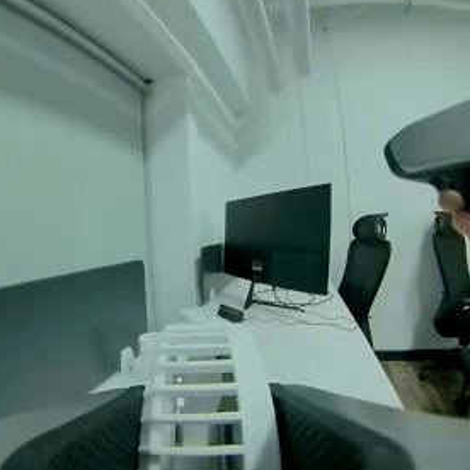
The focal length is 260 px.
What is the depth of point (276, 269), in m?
0.947
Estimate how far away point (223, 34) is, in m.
1.194
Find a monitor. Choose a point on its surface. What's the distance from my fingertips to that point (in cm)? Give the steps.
Where the fingertips would meet: at (219, 379), depth ≈ 11.0 cm
Monitor: at (275, 235), depth ≈ 96.7 cm
Ahead = object depth - fingertip depth = 96.7 - 11.0 = 85.7 cm
Right of the fingertips ≈ 27.6 cm
Down from the fingertips ≈ -15.3 cm
Straight-line distance = sqrt(ahead^2 + right^2 + down^2) = sqrt(85.7^2 + 27.6^2 + (-15.3)^2) = 91.3 cm
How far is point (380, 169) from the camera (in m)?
1.656
